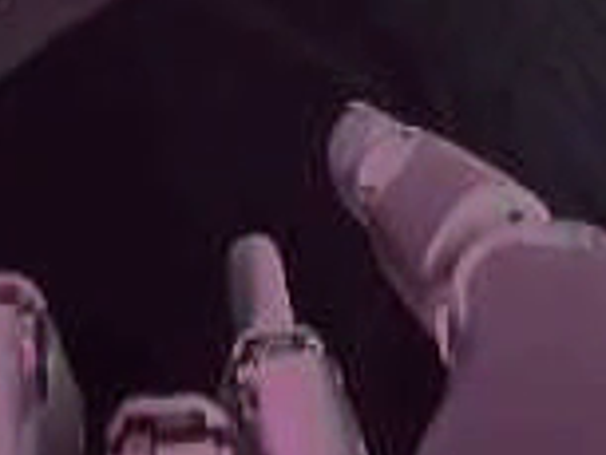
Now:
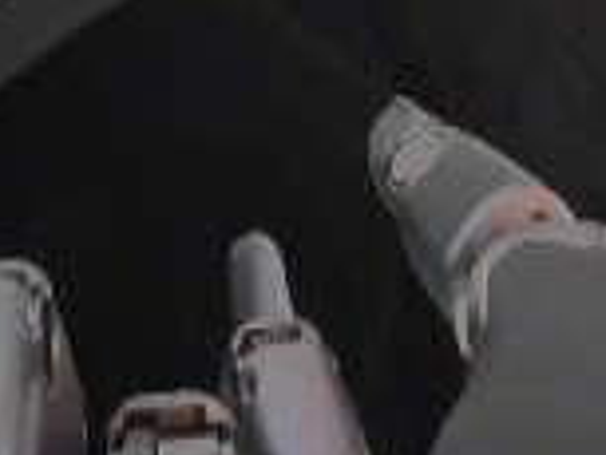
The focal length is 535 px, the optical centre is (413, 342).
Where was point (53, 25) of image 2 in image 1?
[39, 26]
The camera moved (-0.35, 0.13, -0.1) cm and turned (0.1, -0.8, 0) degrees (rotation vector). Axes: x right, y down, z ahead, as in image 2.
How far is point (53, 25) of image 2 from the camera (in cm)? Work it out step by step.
In image 1: (39, 26)
Lens distortion: too large to triangulate
Depth by eye ≈ 22.2 cm
